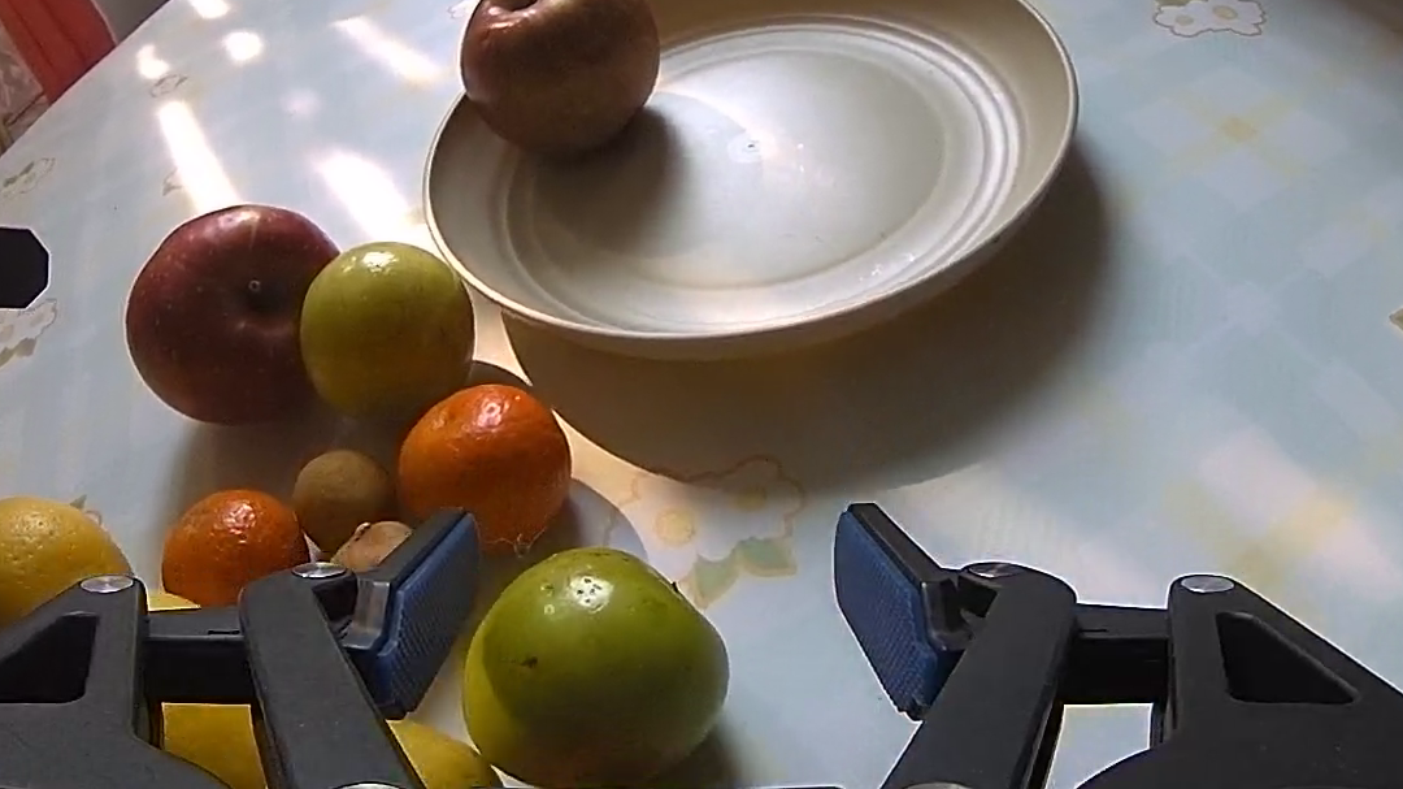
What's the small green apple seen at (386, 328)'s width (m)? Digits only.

0.046

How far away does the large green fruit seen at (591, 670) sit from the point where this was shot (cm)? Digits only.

13.1

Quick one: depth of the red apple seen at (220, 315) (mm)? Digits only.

246

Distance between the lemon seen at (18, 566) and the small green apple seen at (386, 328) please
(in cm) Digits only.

11.2

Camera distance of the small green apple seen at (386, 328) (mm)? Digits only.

239

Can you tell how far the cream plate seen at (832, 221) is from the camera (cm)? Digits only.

27.4

